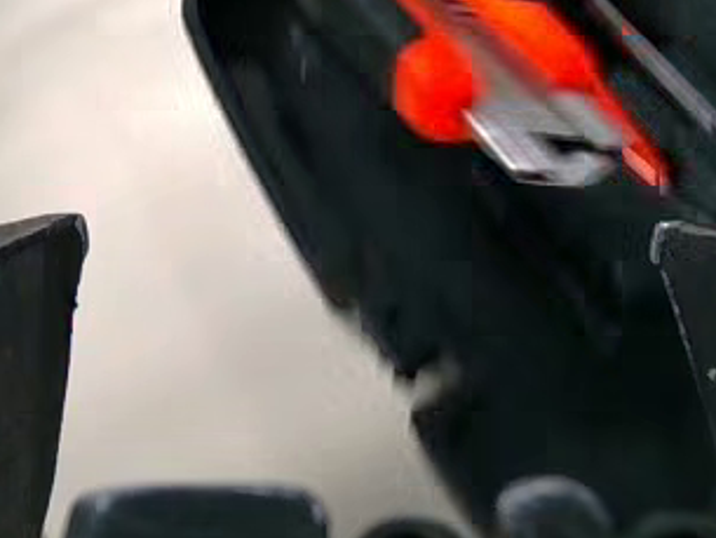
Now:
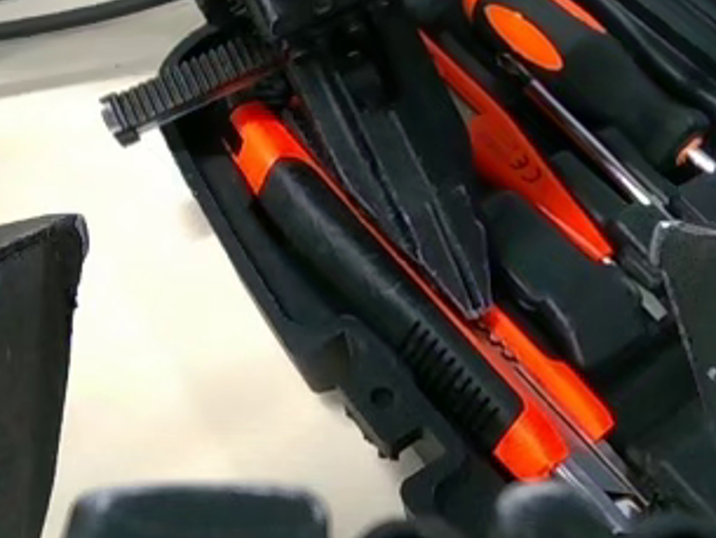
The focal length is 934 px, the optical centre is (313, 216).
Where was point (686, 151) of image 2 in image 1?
out of view
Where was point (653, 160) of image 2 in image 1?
out of view
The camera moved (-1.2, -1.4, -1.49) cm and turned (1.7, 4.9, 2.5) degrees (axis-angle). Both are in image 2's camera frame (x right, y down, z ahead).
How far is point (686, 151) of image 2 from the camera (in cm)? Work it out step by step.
Match in image 1: out of view, so can't triangulate
Estimated depth: about 24.1 cm
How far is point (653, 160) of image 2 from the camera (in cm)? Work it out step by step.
Match in image 1: out of view, so can't triangulate
Estimated depth: about 24.2 cm
